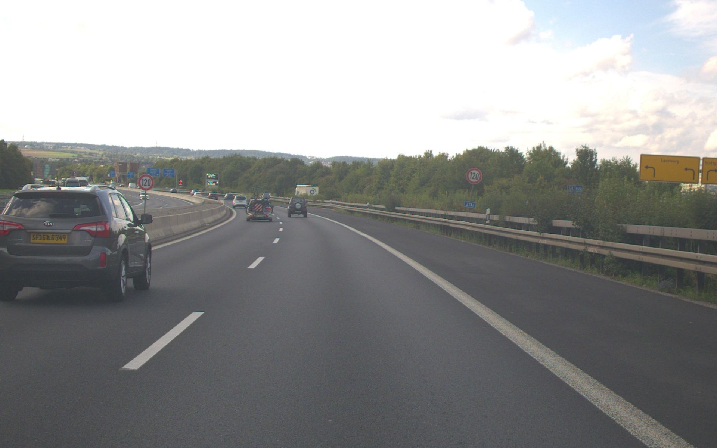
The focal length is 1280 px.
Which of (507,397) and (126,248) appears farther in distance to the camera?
(126,248)

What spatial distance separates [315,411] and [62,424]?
1816mm

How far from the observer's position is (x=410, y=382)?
11.0 metres

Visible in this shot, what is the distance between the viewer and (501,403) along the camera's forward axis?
10021 millimetres

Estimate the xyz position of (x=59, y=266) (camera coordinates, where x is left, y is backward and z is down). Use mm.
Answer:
(3830, -16510, 608)

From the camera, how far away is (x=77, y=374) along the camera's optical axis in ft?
36.9

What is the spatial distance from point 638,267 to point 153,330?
15.4m

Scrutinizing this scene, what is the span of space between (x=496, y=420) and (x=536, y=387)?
1796 millimetres

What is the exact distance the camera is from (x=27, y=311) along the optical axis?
17.1 m

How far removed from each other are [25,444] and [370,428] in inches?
89.6

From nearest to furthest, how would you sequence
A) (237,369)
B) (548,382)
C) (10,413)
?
(10,413) < (548,382) < (237,369)

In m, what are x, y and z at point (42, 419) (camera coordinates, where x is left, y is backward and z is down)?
(2.19, -8.93, 1.38)

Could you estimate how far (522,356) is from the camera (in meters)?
13.0

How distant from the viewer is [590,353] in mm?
13307

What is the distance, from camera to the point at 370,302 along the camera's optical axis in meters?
19.6

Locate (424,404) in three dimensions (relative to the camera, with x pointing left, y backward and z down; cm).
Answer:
(-52, -977, 140)

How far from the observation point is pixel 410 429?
8.64m

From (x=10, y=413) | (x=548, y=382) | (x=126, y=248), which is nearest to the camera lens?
(x=10, y=413)

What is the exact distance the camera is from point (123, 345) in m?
13.5

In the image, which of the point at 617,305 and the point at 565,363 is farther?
the point at 617,305

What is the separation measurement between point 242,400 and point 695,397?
3567 mm

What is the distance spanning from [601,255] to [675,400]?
21047 mm

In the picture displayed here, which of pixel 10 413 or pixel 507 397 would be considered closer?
pixel 10 413
